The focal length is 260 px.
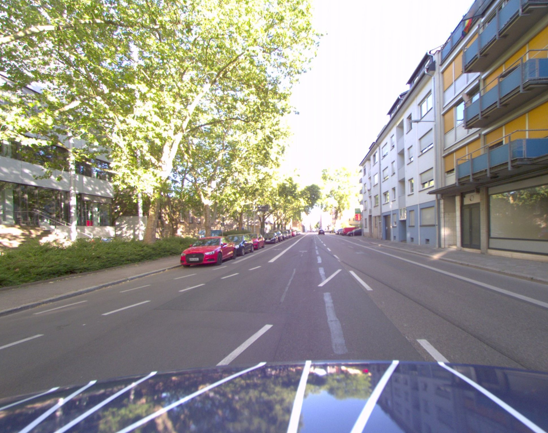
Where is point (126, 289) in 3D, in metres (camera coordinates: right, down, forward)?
(-4.71, 2.43, 9.10)

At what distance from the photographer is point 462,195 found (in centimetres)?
1359

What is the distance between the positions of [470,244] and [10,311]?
17.9 m

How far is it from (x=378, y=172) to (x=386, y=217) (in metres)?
6.37

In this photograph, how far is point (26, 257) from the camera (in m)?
10.2

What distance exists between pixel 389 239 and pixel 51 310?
95.5ft

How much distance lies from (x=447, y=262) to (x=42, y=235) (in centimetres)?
2314

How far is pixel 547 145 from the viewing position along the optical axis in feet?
25.9

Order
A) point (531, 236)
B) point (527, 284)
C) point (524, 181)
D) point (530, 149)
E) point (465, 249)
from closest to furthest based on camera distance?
point (527, 284)
point (530, 149)
point (524, 181)
point (531, 236)
point (465, 249)

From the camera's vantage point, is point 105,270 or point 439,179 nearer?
point 105,270

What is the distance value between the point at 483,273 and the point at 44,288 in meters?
15.0

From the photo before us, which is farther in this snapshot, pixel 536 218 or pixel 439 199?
pixel 439 199

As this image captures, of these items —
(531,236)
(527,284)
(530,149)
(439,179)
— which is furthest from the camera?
(439,179)

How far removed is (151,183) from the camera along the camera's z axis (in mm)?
14220

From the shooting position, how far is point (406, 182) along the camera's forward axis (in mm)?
22348

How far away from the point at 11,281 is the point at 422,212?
22.3m

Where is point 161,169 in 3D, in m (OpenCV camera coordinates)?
(-6.33, -2.68, 16.32)

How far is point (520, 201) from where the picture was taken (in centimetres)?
1116

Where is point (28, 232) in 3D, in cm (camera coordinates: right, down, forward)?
(-1417, 106, 1743)

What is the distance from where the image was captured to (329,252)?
17851 mm

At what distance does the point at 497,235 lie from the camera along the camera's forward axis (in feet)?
37.0

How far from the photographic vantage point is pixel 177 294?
7.73 meters
